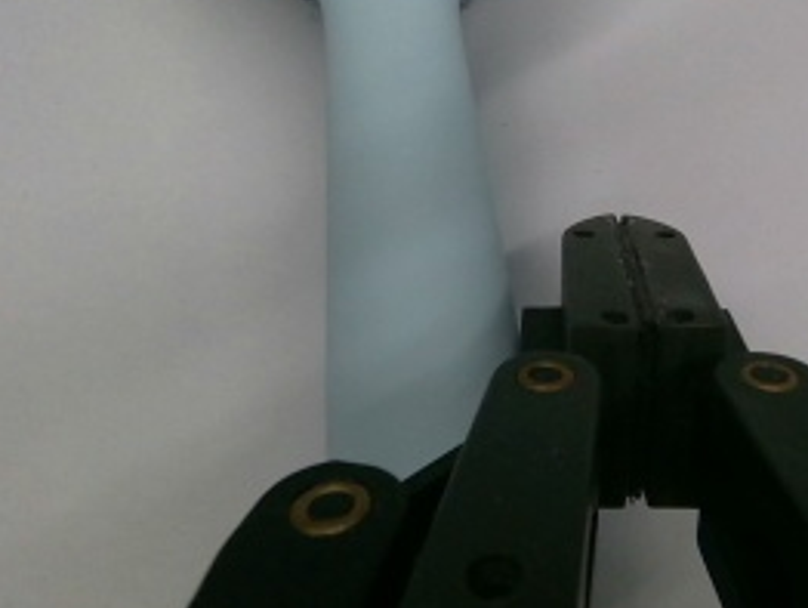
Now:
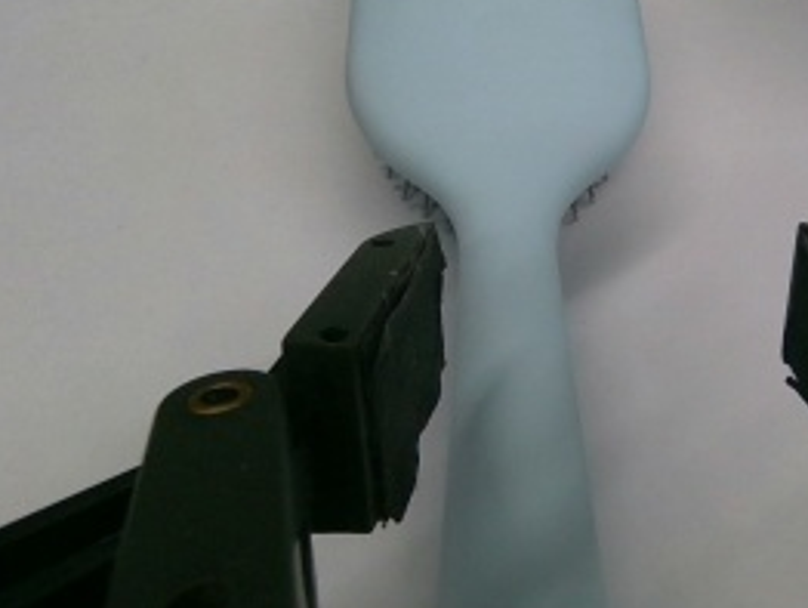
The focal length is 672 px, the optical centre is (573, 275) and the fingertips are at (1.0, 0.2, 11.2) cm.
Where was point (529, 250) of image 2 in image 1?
[419, 23]
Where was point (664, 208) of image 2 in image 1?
out of view
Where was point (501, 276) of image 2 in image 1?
[382, 57]
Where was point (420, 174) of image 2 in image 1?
out of view
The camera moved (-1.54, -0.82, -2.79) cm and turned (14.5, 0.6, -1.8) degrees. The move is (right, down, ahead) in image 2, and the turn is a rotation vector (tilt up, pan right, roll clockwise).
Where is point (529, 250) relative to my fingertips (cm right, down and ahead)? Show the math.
Match in image 1: (419, 23)
Lens distortion: small
With the camera's turn undone = (419, 23) rotated by (-14.5, -0.6, 1.8) degrees = (426, 199)
Disparity in x = 426 - 529 = -103 px
Pixels from centre = 426 - 573 = -147 px
Depth = (focal length * move right - pixels from centre * move ahead) / disparity = (672 * (-1.54) - (-147) * (-2.79)) / (-103) = (-1034.88 - 410.13) / (-103) = -1445.01 / (-103) = 14.0 cm
Right of the camera = (x - centre x) * depth / focal length = (529 - 573) * 14.0 / 672 = -0.9 cm
Down from the camera = (y - centre y) * depth / focal length = (250 - 275) * 14.0 / 672 = -0.5 cm
From the fingertips = (right, down, depth) - fingertips = (-0.9, -0.5, 14.0) - (1.0, 0.2, 11.2) = (-1.9, -0.7, 2.8) cm
Between the fingers? no
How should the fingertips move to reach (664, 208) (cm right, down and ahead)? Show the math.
Match in image 1: out of view, so can't triangulate
Depth ≈ 18.4 cm
Right of the camera = (x - centre x) * depth / focal length = (664 - 573) * 18.4 / 672 = 2.5 cm
Down from the camera = (y - centre y) * depth / focal length = (208 - 275) * 18.4 / 672 = -1.8 cm
From the fingertips = (right, down, depth) - fingertips = (2.5, -1.8, 18.4) - (1.0, 0.2, 11.2) = (1.5, -2.0, 7.2) cm
Between the fingers? no
